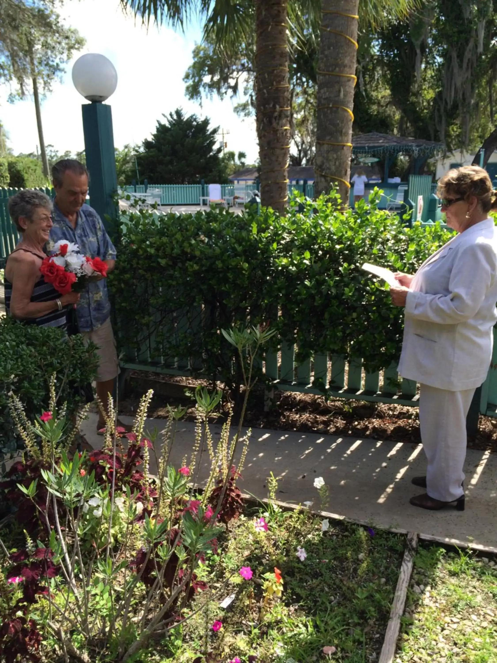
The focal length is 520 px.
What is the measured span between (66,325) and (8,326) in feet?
1.63

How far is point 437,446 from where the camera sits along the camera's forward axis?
9.52ft

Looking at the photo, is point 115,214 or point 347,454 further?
point 115,214

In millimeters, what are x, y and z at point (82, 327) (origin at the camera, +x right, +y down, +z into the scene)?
(-1227, -30, 3879)

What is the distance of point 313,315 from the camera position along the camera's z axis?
3750mm

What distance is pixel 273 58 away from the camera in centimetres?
552

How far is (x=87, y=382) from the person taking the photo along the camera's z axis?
3.22 m

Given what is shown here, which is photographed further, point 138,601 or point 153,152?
point 153,152

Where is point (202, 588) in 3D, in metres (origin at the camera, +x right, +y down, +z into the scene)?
(-0.18, 1.02, 2.08)

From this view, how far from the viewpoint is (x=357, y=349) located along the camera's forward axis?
3.65 m

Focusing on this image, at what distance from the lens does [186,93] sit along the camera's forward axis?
138 ft

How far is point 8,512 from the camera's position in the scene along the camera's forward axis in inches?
117

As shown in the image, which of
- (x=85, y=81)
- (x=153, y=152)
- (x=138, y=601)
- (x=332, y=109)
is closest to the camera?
(x=138, y=601)

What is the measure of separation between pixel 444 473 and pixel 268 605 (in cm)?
126

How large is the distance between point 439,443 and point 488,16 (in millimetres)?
29016

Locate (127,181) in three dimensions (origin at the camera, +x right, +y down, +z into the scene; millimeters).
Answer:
(-10585, -13094, 45781)

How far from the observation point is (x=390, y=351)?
3.54 metres

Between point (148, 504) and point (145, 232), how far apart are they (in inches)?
98.4

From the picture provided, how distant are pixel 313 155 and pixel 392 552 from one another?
47252 millimetres

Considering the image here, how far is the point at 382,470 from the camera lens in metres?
3.53

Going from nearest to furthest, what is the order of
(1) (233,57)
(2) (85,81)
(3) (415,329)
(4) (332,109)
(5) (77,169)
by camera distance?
1. (3) (415,329)
2. (5) (77,169)
3. (2) (85,81)
4. (4) (332,109)
5. (1) (233,57)

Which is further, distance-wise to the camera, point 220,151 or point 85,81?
point 220,151

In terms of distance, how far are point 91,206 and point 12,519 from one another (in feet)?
8.82
